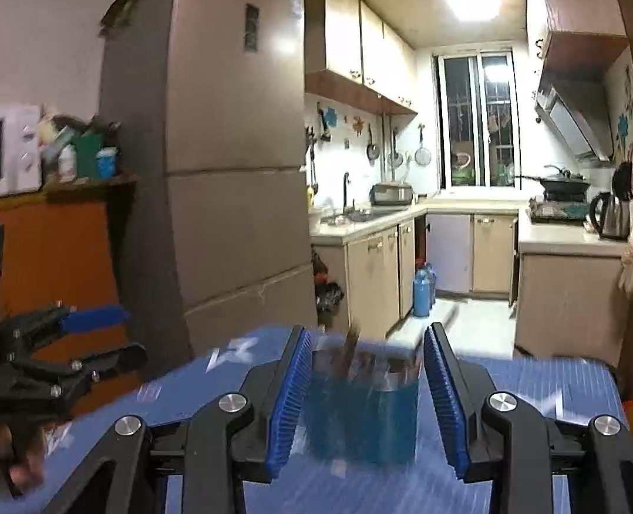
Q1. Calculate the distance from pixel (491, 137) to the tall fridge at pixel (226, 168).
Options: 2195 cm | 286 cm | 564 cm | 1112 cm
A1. 286 cm

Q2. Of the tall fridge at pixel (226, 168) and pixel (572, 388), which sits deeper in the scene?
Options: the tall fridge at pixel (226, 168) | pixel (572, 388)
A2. the tall fridge at pixel (226, 168)

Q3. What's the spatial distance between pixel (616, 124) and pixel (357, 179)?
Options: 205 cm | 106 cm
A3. 205 cm

